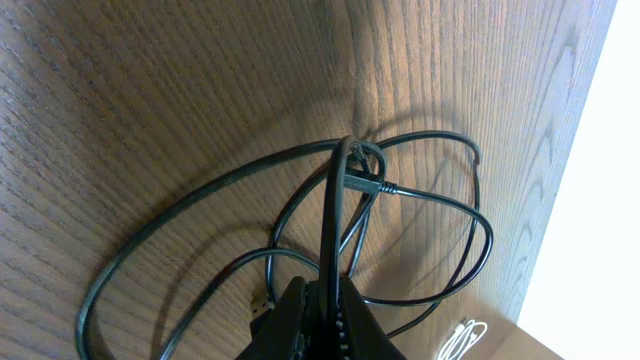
From where the picture was taken, the point at [501, 244] is about 470 millimeters away.
The vector from the point at [50, 271] to the point at [354, 157] has a length of 138 millimeters.
Of the point at [211, 321] and the point at [523, 239], the camera is closer to the point at [211, 321].
Relative to the camera, the point at [354, 157] sits at a depth of 179 millimeters.
The range from the camera to the point at [242, 36] is 116 millimeters.
In camera coordinates, the point at [50, 271] has a depth of 111 millimeters.
The 3D distance between the point at [203, 86] and the point at [523, 239] comes to 592 millimeters.
